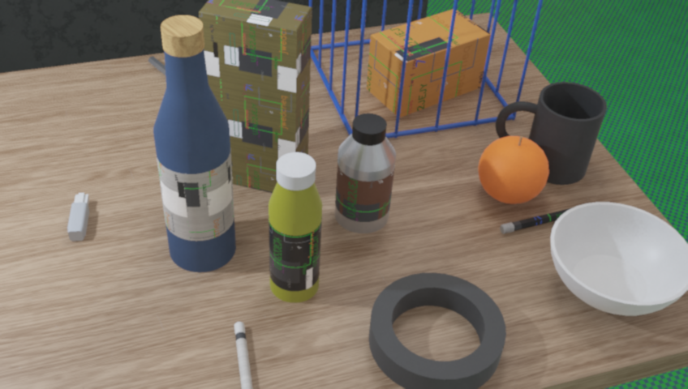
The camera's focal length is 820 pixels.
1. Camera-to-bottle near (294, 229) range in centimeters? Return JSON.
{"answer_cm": 65}
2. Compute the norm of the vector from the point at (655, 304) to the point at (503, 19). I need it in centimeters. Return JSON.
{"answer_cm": 220}
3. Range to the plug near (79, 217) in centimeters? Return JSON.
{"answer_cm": 75}
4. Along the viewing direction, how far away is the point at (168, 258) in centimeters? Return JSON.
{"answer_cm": 74}
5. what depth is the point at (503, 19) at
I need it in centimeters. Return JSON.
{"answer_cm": 274}
